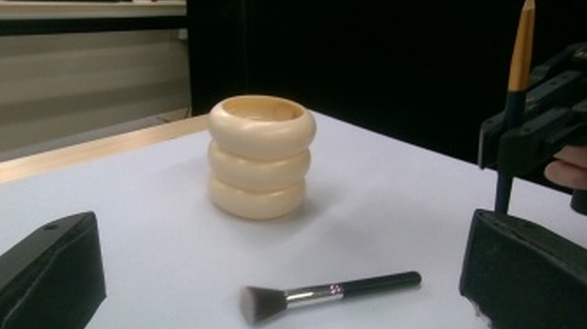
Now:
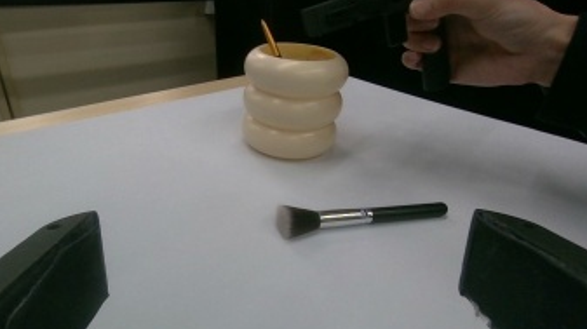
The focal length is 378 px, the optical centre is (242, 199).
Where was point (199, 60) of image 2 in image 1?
[174, 84]
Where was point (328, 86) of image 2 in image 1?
[295, 145]
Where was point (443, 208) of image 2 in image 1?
[416, 277]
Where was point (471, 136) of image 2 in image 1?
[443, 183]
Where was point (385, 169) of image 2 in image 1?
[357, 228]
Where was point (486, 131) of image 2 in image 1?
[458, 176]
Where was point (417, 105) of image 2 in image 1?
[388, 147]
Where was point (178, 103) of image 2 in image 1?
[142, 150]
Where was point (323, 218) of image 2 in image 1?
[289, 298]
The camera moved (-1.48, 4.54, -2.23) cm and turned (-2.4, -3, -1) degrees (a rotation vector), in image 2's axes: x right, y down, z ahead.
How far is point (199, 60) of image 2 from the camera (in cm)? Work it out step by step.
Same point in image 1: (174, 84)
Lens distortion: small
Corrected for the turn = (174, 84) rotated by (2.4, 3, 1) degrees = (196, 66)
Disparity in y = 66 - 60 = 6 px, too small to triangulate
Depth ≈ 180.0 cm
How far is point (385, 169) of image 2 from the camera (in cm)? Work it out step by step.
Same point in image 1: (357, 228)
Lens distortion: small
Corrected for the turn = (357, 228) rotated by (2.4, 3, 1) degrees = (378, 215)
Disparity in y = 215 - 169 = 46 px
Pixels from centre = 215 - 199 = 16 px
Depth = (focal length * move down - pixels from centre * move ahead) / disparity = (378 * 4.54 - 16 * (-2.23)) / 46 = (1716.12 - (-35.68)) / 46 = 1751.8 / 46 = 38.1 cm
